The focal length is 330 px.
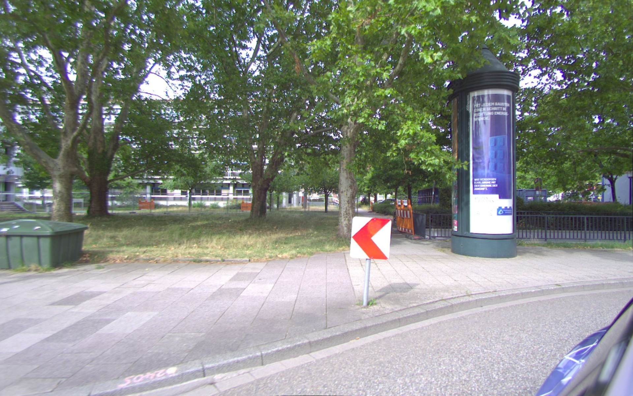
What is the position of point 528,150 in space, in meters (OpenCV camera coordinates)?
(10.59, -2.05, 15.98)

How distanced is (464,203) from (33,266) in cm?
938

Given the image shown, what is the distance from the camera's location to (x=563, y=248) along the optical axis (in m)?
9.20

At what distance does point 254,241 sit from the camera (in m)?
9.48

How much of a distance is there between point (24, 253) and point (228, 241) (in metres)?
4.34

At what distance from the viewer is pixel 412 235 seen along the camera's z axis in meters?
11.9

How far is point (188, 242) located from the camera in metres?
9.70

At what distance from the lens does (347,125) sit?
10.6 m

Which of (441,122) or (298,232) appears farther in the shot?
(298,232)

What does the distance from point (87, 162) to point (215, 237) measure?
15129 millimetres

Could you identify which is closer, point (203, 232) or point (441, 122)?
point (441, 122)

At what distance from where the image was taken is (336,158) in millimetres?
9561

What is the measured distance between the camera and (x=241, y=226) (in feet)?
53.6

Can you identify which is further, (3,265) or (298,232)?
(298,232)

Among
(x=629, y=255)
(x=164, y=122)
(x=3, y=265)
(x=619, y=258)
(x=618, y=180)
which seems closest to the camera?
(x=3, y=265)

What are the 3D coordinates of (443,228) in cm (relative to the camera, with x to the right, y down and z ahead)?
(638, 162, 1590)

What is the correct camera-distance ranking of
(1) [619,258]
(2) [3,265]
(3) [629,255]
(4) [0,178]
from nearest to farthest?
(2) [3,265]
(1) [619,258]
(3) [629,255]
(4) [0,178]

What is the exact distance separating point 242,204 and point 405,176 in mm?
20441

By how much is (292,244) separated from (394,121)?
4.32m

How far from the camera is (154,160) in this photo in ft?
75.4

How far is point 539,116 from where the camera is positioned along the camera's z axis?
13.5m

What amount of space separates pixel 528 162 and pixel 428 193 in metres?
19.5

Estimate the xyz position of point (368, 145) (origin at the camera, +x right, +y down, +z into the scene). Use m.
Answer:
(4.38, -3.69, 25.49)
